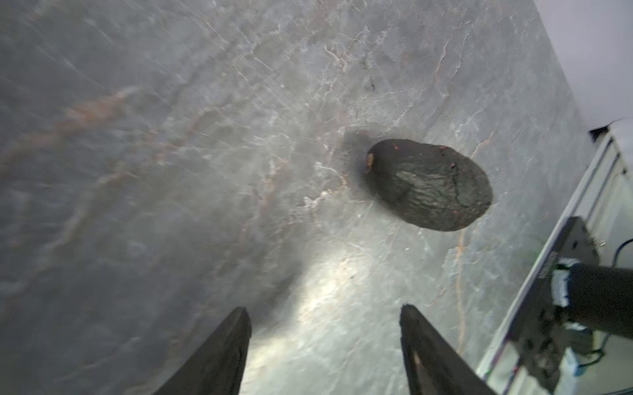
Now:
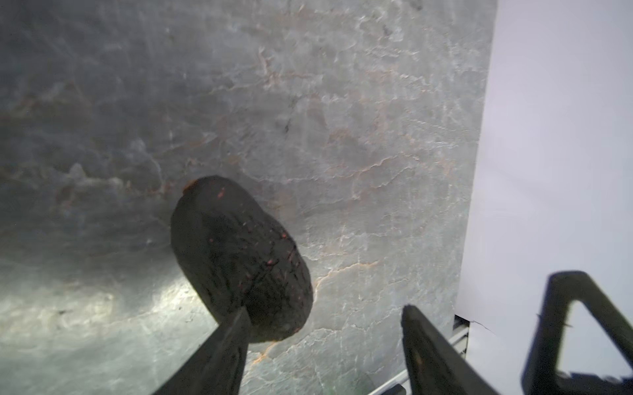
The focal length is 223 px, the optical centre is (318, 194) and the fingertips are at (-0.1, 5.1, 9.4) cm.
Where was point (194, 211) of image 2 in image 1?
[391, 168]
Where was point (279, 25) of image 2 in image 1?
[322, 18]
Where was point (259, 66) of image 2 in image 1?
[332, 59]
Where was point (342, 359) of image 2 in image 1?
[513, 221]
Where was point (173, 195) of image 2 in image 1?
[350, 181]
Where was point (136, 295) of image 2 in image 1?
[374, 249]
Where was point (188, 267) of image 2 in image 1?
[403, 209]
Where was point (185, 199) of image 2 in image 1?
[379, 167]
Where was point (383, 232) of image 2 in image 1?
[482, 105]
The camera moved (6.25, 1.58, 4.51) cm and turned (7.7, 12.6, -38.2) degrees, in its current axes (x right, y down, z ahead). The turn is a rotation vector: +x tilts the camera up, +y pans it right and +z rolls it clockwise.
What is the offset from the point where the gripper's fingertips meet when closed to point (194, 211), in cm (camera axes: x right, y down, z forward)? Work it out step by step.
Same point in image 1: (391, 168)
Lens distortion: small
Corrected for the turn = (391, 168) rotated by (-7.7, -12.6, 38.2) degrees = (334, 230)
Shift in x = 334 − 194 = 140 px
Pixels from centre = 334 − 318 = 16 px
Depth = (focal length × move right − pixels from centre × move ahead) ÷ shift = (223 × 6.25 − 16 × 4.51) ÷ 140 = (1393.75 − 72.16) ÷ 140 = 1321.59 ÷ 140 = 9.4 cm
Right of the camera = (x − centre x) × depth ÷ focal length = (194 − 318) × 9.4 ÷ 223 = -5.2 cm
Down from the camera = (y − centre y) × depth ÷ focal length = (211 − 194) × 9.4 ÷ 223 = 0.7 cm
Offset = (right, down, depth) − fingertips = (-5.2, 0.7, 9.4) − (-0.1, 5.1, 9.4) = (-5.1, -4.4, 0.0) cm
Between the fingers? no
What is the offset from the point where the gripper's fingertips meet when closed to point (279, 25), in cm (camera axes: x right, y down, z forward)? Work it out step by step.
Same point in image 1: (322, 18)
Lens distortion: small, but non-square pixels can throw off triangulation
Depth by eye ≈ 14.7 cm
Right of the camera ≈ -2.6 cm
Down from the camera ≈ -10.5 cm
Offset = (right, down, depth) − fingertips = (-2.6, -10.5, 14.7) − (-0.1, 5.1, 9.4) = (-2.5, -15.6, 5.3) cm
Between the fingers? no
